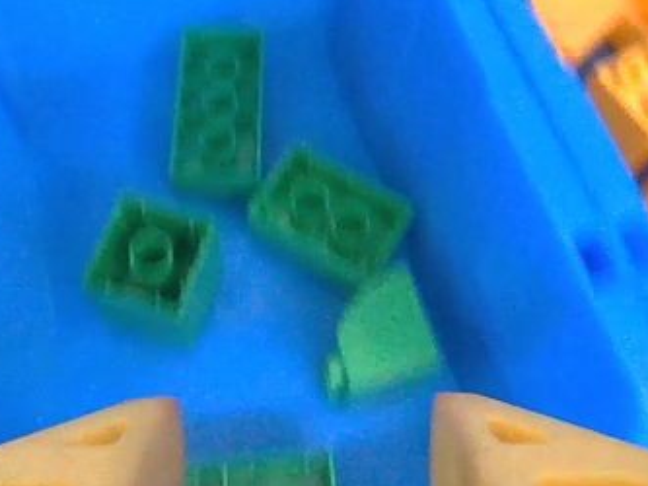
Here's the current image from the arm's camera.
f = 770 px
Operator: Relative to where the small green brick located at (388, 352) is in the frame, is the green plastic brick located at (341, 222) up or down?
Robot: Up
Operator: Looking at the image, are the gripper's fingertips to the left or to the right of the green plastic brick located at (341, 222)?
Robot: Left
Operator: Answer right or left: which side of the small green brick located at (388, 352) is the gripper on in the image?
Robot: Left
